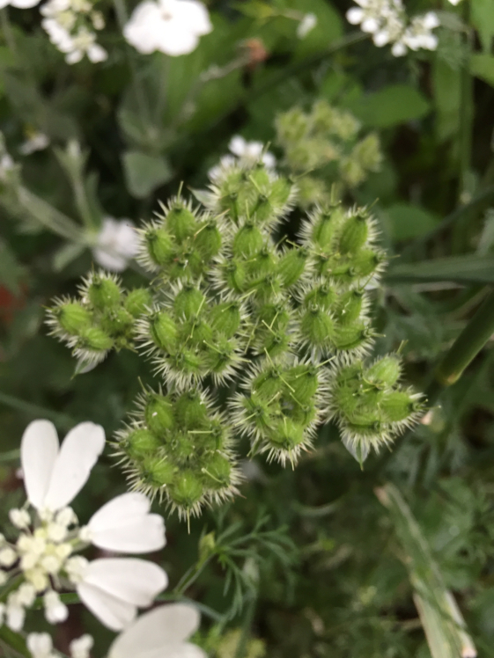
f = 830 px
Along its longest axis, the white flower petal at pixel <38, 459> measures 0.6 inches.
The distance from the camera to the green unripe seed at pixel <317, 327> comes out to 5.8 inches.
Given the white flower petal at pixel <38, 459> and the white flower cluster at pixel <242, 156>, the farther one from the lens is the white flower cluster.
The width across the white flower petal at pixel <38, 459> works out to 0.2 inches.
